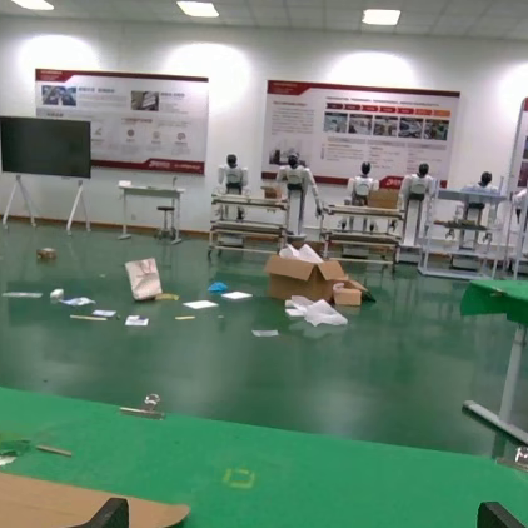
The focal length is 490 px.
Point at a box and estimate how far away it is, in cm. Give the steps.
Pixel: (292, 278)
Edge pixels: (269, 276), (334, 282)
Apparent span = √((334 − 269)² + (282 − 276)²) = 65 px
Real span ≈ 57.2 cm
Distance from the camera = focal length × real span ÷ apparent span = 490 × 57.2 ÷ 65 = 431.2 cm
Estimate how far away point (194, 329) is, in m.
3.497
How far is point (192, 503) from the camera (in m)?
0.594
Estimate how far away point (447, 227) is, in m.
5.549
